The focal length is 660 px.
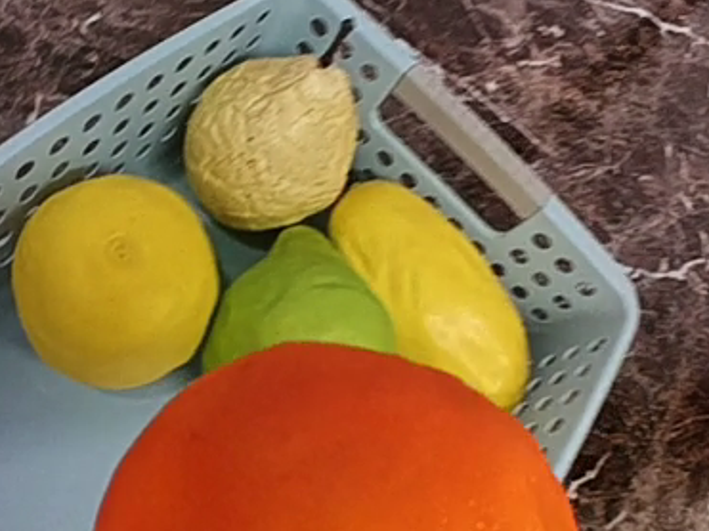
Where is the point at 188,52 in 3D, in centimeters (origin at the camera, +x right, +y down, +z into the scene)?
(-6.1, -7.9, 22.9)

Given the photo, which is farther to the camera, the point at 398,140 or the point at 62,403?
the point at 398,140

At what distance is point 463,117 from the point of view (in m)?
0.264

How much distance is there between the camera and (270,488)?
0.229 ft

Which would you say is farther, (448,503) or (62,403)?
(62,403)

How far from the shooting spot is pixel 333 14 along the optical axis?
26.0 cm

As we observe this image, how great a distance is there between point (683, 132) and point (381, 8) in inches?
10.89

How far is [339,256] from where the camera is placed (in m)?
0.252

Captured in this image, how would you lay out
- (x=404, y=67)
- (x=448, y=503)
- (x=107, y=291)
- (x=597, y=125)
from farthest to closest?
(x=597, y=125), (x=404, y=67), (x=107, y=291), (x=448, y=503)

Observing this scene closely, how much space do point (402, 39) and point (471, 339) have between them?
21.3 cm

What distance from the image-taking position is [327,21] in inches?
10.39

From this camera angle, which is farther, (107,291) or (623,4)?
(623,4)

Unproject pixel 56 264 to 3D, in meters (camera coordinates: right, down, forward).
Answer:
(-0.093, 0.000, 0.190)

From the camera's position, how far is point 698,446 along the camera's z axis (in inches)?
14.44

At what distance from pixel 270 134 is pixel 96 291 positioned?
0.290ft

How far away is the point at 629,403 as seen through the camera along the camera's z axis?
0.355m

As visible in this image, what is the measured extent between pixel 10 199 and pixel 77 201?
0.025m

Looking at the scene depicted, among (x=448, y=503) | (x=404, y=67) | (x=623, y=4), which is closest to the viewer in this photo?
(x=448, y=503)

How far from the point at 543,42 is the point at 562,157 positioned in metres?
0.103

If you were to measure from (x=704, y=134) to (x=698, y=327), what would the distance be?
19.3 centimetres

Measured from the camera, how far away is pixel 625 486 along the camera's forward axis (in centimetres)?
33.3

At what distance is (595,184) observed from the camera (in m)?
0.412

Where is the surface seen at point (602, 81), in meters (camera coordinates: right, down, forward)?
(0.191, -0.139, 0.464)
